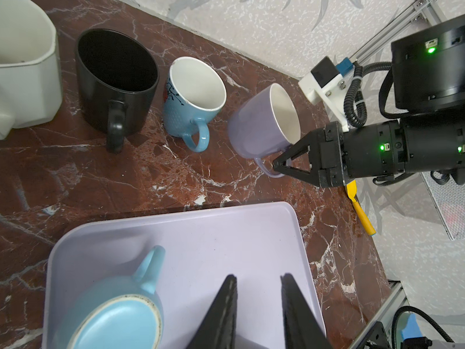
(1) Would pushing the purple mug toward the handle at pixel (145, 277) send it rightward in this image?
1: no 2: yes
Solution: 1
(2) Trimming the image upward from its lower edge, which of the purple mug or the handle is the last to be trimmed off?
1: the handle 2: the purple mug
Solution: 2
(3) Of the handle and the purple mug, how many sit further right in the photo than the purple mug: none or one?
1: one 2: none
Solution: 2
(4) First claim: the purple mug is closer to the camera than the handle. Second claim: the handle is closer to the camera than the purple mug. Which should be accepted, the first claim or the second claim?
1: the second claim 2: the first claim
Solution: 1
